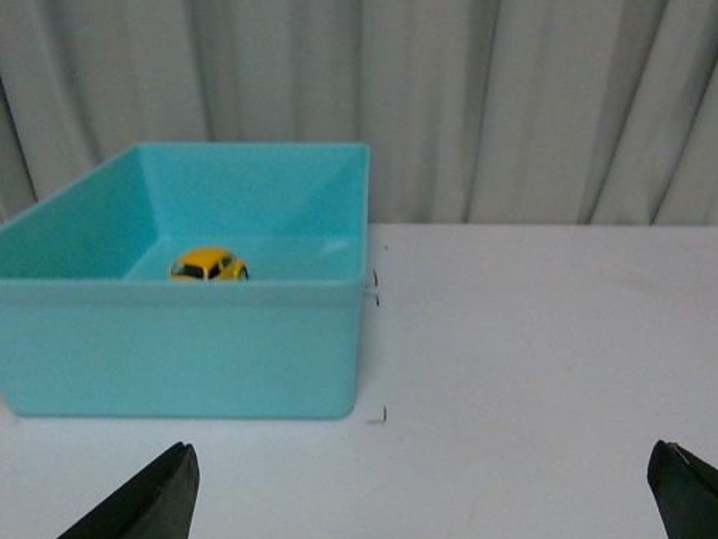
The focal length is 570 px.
<question>Q: lateral offset of the yellow beetle toy from the end effector's fingertips.
(A) 6 in to the left
(B) 6 in to the right</question>
<answer>A</answer>
<question>Would moving the gripper 6.9 in in its pointing direction leave it still before the yellow beetle toy?
(A) No
(B) Yes</question>
<answer>B</answer>
